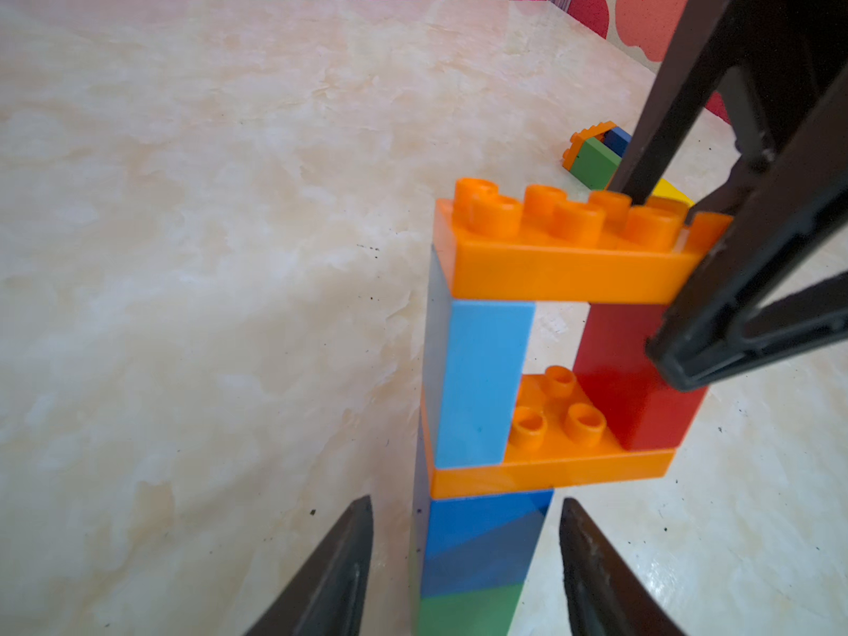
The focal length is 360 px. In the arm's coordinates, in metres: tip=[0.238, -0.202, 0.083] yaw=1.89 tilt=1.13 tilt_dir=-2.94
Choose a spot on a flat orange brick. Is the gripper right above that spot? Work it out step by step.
Flat orange brick: at (547, 469)
Where the gripper would land: (466, 512)
Gap right in the image ≈ 0.009 m
Gap up in the image ≈ 0.003 m
Image right, in the arm's axes = (cos(yaw), sin(yaw)) = (cos(1.89), sin(1.89)) = (-0.314, 0.949)
Image up, in the arm's axes = (-sin(yaw), cos(yaw)) = (-0.949, -0.314)
Move = gap right · image right + gap up · image up = 0.009 · (-0.314, 0.949) + 0.003 · (-0.949, -0.314) = (-0.006, 0.008) m
New position = tip + move = (0.238, -0.202) + (-0.006, 0.008) = (0.232, -0.194) m
Distance to move = √((-0.006)² + 0.008²) = 0.010 m
Lined up (within 0.02 m)? 0.010 < 0.02, so yes
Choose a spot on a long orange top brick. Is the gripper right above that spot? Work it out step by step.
Long orange top brick: at (565, 270)
Where the gripper would land: (466, 512)
Gap right in the image ≈ 0.002 m
Gap up in the image ≈ 0.024 m
Image right, in the arm's axes = (cos(yaw), sin(yaw)) = (cos(1.89), sin(1.89)) = (-0.314, 0.949)
Image up, in the arm's axes = (-sin(yaw), cos(yaw)) = (-0.949, -0.314)
Move = gap right · image right + gap up · image up = 0.002 · (-0.314, 0.949) + 0.024 · (-0.949, -0.314) = (-0.023, -0.006) m
New position = tip + move = (0.238, -0.202) + (-0.023, -0.006) = (0.215, -0.208) m
Distance to move = √((-0.023)² + (-0.006)²) = 0.024 m
Lined up (within 0.02 m)? 0.024 ≥ 0.02, so no
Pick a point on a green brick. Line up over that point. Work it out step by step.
Green brick: at (595, 163)
Where the gripper would land: (466, 512)
Gap right in the image ≈ 0.136 m
Gap up in the image ≈ 0.284 m
Image right, in the arm's axes = (cos(yaw), sin(yaw)) = (cos(1.89), sin(1.89)) = (-0.314, 0.949)
Image up, in the arm's axes = (-sin(yaw), cos(yaw)) = (-0.949, -0.314)
Move = gap right · image right + gap up · image up = 0.136 · (-0.314, 0.949) + 0.284 · (-0.949, -0.314) = (-0.312, 0.040) m
New position = tip + move = (0.238, -0.202) + (-0.312, 0.040) = (-0.074, -0.162) m
Distance to move = √((-0.312)² + 0.040²) = 0.315 m
Already lined up (within 0.02 m)? 0.315 ≥ 0.02, so no
